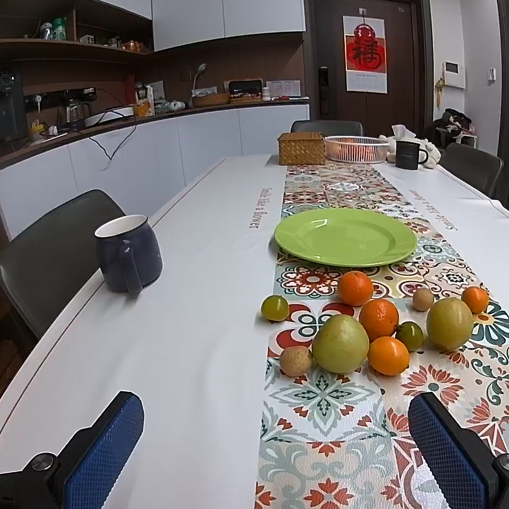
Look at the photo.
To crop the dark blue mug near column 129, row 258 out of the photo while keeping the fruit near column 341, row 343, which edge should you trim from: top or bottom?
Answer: top
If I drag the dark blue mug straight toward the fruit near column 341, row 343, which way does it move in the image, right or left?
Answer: right
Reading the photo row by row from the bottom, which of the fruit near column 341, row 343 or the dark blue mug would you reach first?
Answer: the fruit
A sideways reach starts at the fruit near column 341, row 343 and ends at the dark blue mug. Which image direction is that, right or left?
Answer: left
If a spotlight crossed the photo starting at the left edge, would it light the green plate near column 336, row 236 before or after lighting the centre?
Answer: after
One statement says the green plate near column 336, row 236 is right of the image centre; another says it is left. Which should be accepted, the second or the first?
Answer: the first
